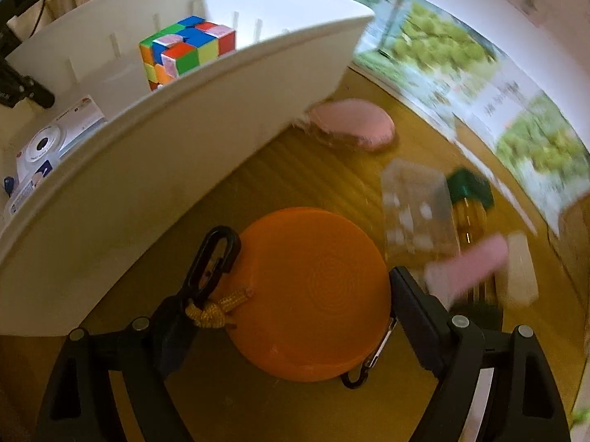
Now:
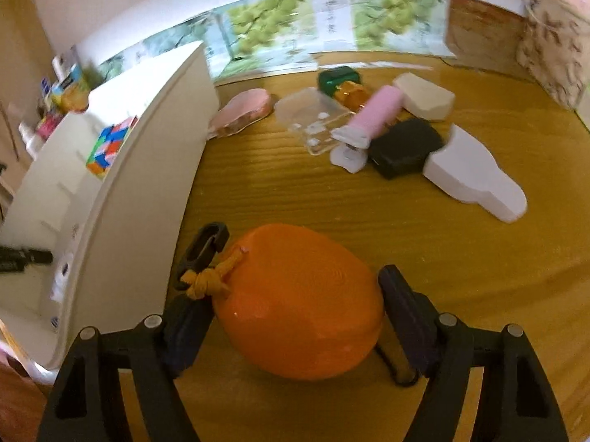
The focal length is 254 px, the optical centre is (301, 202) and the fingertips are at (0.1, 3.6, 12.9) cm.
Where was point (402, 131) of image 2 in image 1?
[479, 313]
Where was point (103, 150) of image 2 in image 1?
[168, 43]
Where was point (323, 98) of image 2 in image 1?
[442, 192]
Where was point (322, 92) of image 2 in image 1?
[448, 187]
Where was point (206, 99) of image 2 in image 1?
[328, 78]
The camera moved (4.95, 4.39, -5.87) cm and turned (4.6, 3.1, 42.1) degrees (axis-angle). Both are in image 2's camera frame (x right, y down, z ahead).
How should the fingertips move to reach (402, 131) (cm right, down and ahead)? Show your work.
Same point in image 1: (479, 313)
Lens distortion: too large to triangulate
Depth by eye ≈ 18.4 cm
Right of the camera ≈ 7.9 cm
Down from the camera ≈ -5.6 cm
Offset = (right, down, depth) - fingertips = (7.9, -5.6, 18.4) - (0.1, 3.6, 12.9) = (7.8, -9.2, 5.5) cm
Between the fingers? no
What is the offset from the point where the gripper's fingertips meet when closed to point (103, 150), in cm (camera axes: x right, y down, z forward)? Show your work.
Same point in image 1: (168, 43)
Lens distortion: too large to triangulate
Depth by eye ≈ 18.9 cm
Right of the camera ≈ -19.5 cm
Down from the camera ≈ -5.1 cm
Offset = (right, down, depth) - fingertips = (-19.5, -5.1, 18.9) - (0.1, 3.6, 12.9) = (-19.6, -8.7, 6.0) cm
Between the fingers? no
